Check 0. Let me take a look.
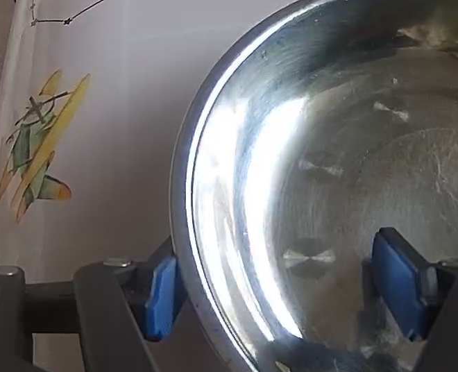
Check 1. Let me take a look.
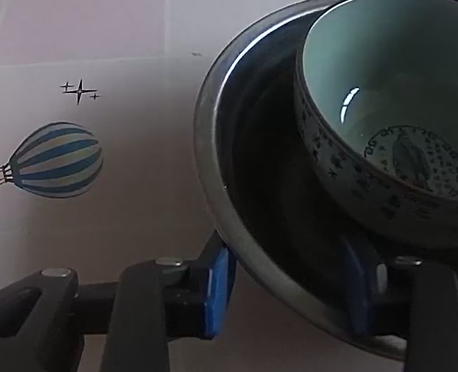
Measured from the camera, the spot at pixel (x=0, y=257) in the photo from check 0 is 193 mm away.
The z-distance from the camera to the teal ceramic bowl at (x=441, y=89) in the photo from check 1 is 202 mm.
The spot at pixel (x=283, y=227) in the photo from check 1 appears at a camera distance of 168 mm.
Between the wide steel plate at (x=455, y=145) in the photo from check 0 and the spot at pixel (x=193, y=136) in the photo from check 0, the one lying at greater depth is the wide steel plate at (x=455, y=145) in the photo from check 0.
